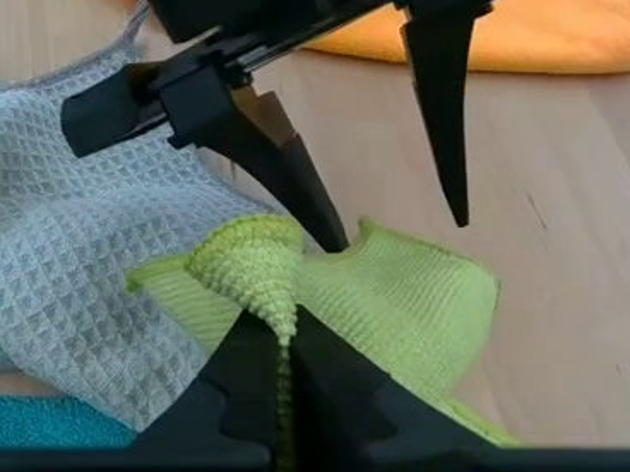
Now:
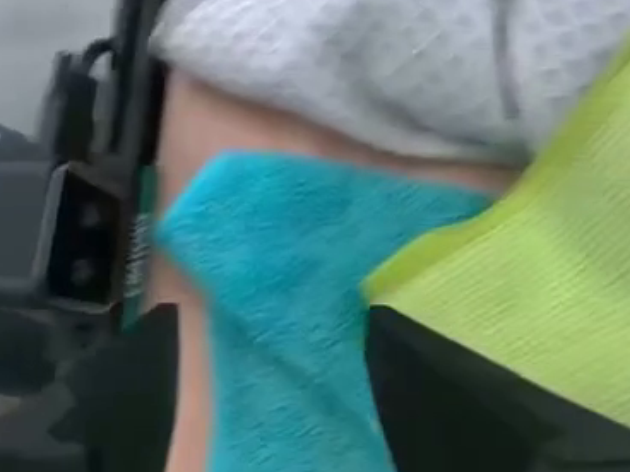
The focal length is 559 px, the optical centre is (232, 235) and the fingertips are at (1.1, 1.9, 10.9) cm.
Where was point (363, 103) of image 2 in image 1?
out of view
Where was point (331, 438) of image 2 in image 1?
out of view
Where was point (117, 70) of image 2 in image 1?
out of view
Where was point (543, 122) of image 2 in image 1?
[12, 344]
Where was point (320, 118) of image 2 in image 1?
out of view
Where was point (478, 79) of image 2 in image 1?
out of view
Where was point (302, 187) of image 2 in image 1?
out of view
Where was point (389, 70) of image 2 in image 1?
out of view
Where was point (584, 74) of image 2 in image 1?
[29, 307]
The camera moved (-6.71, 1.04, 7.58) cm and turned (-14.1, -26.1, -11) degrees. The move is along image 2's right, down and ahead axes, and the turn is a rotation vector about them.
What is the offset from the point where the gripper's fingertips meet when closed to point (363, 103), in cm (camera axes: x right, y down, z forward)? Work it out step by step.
In image 1: out of view, so can't triangulate
Depth ≈ 17.6 cm
Right of the camera = (x - centre x) · depth / focal length = (363 - 232) · 17.6 / 559 = 4.1 cm
Down from the camera = (y - centre y) · depth / focal length = (103 - 235) · 17.6 / 559 = -4.2 cm
From the fingertips = (right, down, depth) - fingertips = (4.1, -4.2, 17.6) - (1.1, 1.9, 10.9) = (3.0, -6.1, 6.7) cm
Would the fingertips close on that exact spot? no
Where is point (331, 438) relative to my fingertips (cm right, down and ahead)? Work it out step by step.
In image 1: out of view, so can't triangulate
Depth ≈ 17.6 cm
Right of the camera = (x - centre x) · depth / focal length = (331 - 232) · 17.6 / 559 = 3.1 cm
Down from the camera = (y - centre y) · depth / focal length = (438 - 235) · 17.6 / 559 = 6.4 cm
From the fingertips = (right, down, depth) - fingertips = (3.1, 6.4, 17.6) - (1.1, 1.9, 10.9) = (2.0, 4.5, 6.7) cm
Would the fingertips close on that exact spot? no
